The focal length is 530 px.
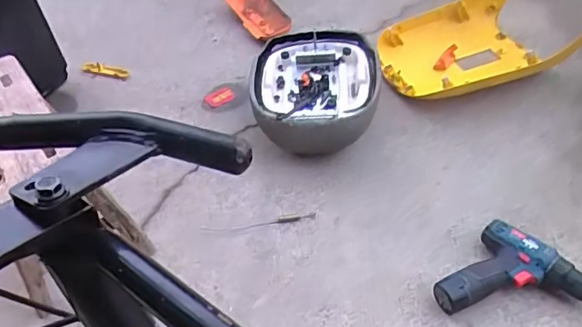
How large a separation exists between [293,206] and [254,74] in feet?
1.275

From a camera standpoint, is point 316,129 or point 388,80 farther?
point 388,80

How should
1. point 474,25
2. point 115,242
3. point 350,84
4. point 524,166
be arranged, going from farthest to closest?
point 474,25
point 350,84
point 524,166
point 115,242

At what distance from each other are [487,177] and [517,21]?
1.860 ft

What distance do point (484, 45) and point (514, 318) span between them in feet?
2.287

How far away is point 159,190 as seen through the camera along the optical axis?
105.0 centimetres

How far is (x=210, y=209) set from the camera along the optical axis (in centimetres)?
100.6

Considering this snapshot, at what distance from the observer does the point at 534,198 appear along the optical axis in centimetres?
94.3

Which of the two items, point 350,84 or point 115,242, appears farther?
point 350,84

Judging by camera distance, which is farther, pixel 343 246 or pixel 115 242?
pixel 343 246

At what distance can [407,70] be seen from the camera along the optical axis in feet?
3.941

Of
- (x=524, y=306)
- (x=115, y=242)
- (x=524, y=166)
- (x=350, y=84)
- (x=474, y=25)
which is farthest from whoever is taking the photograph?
(x=474, y=25)

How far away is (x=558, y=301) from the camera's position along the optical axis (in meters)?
0.790

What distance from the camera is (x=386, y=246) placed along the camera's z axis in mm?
906

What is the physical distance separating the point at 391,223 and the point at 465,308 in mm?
195

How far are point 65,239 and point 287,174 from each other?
0.822m

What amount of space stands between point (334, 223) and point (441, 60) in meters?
0.504

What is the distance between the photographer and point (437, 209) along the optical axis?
95.3cm

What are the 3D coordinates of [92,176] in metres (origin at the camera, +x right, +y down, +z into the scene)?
(-0.095, 0.006, 0.252)

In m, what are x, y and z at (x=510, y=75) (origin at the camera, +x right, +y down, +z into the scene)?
(0.465, -0.186, 1.114)

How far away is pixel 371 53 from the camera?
115.8cm

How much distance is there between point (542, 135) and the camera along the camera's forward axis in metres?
1.038

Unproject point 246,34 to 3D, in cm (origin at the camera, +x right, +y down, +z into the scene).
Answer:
(-12.3, -35.7, 145.7)
